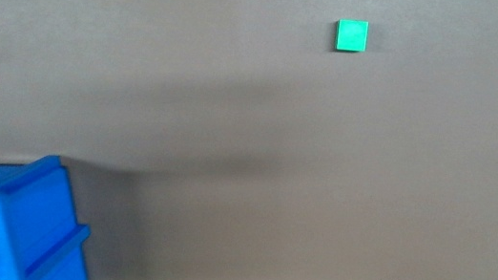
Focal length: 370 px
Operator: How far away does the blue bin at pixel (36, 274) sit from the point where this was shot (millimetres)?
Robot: About 479 millimetres from the camera.
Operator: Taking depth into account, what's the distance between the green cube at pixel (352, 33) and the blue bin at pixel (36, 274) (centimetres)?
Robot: Roughly 51.3 centimetres in a straight line.
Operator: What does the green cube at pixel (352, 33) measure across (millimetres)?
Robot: Best guess: 37 millimetres.
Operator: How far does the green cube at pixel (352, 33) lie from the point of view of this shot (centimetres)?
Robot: Close to 45.9 centimetres.
